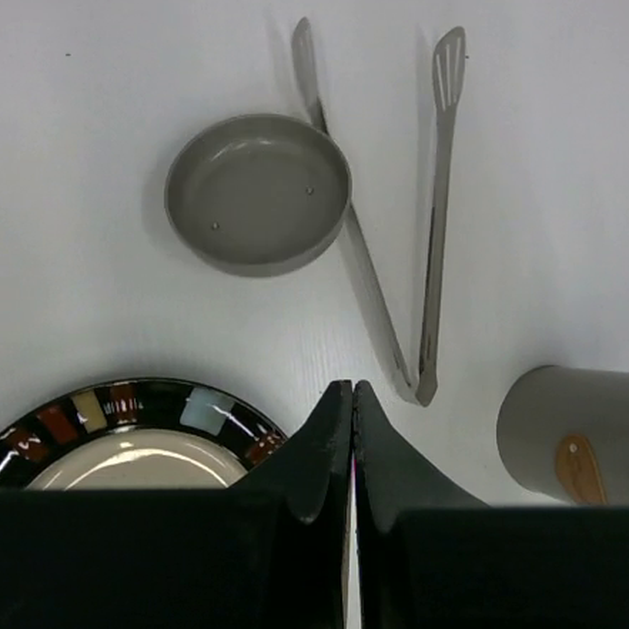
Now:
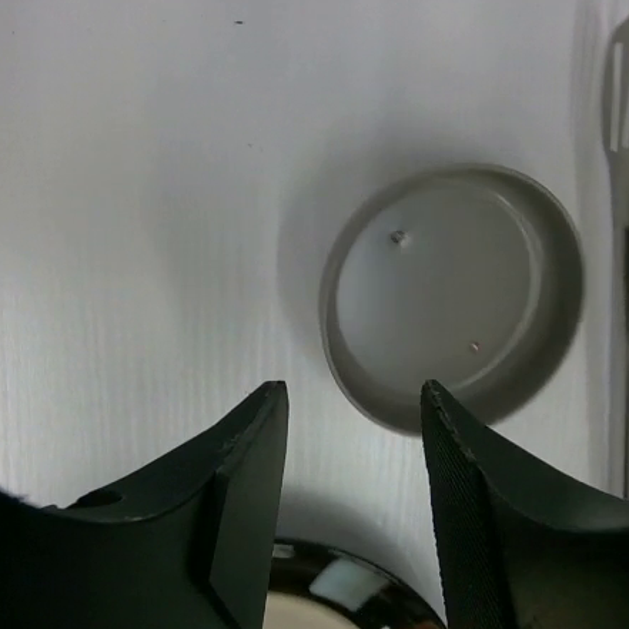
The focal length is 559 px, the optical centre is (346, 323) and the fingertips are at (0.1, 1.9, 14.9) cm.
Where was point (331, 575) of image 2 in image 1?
[193, 403]
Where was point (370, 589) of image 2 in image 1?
[223, 411]
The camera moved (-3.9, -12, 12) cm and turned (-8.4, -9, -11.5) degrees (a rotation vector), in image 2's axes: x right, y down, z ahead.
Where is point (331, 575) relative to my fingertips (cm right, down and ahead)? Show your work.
In image 1: (193, 403)
Lens distortion: small
Corrected for the turn = (193, 403) rotated by (8.4, 9, 11.5) degrees = (280, 297)
Disparity in y = 297 − 575 = -278 px
Pixels from centre = 297 − 323 = -26 px
Depth = (focal length × move down − pixels from centre × move ahead) / disparity = (559 × (-12) − (-26) × 12) / (-278) = (-6708 − (-312)) / (-278) = -6396 / (-278) = 23.0 cm
Right of the camera = (x − centre x) × depth / focal length = (331 − 346) × 23.0 / 559 = -0.6 cm
Down from the camera = (y − centre y) × depth / focal length = (575 − 323) × 23.0 / 559 = 10.4 cm
Offset = (right, down, depth) − fingertips = (-0.6, 10.4, 23.0) − (0.1, 1.9, 14.9) = (-0.7, 8.5, 8.1) cm
Between the fingers? no
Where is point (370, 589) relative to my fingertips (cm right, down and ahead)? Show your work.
In image 1: (223, 411)
Lens distortion: small
Corrected for the turn = (223, 411) rotated by (8.4, 9, 11.5) degrees = (307, 311)
Disparity in y = 311 − 589 = -278 px
Pixels from centre = 311 − 323 = -12 px
Depth = (focal length × move down − pixels from centre × move ahead) / disparity = (559 × (-12) − (-12) × 12) / (-278) = (-6708 − (-144)) / (-278) = -6564 / (-278) = 23.6 cm
Right of the camera = (x − centre x) × depth / focal length = (370 − 346) × 23.6 / 559 = 1.0 cm
Down from the camera = (y − centre y) × depth / focal length = (589 − 323) × 23.6 / 559 = 11.2 cm
Offset = (right, down, depth) − fingertips = (1.0, 11.2, 23.6) − (0.1, 1.9, 14.9) = (0.9, 9.3, 8.7) cm
Between the fingers? no
